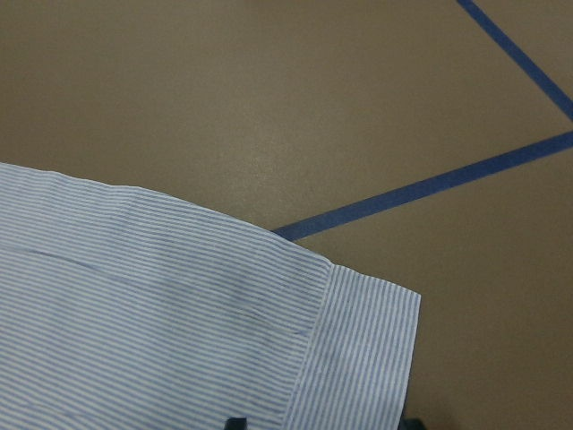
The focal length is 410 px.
the spot at (348, 351) distance to camera	18.2 centimeters.
sensor-to-spot at (16, 165) distance	26.6 centimeters.
distance camera to the spot at (226, 309)	20.0 centimeters.
which nearer the spot at (419, 410) or the spot at (227, 305)	The spot at (419, 410).
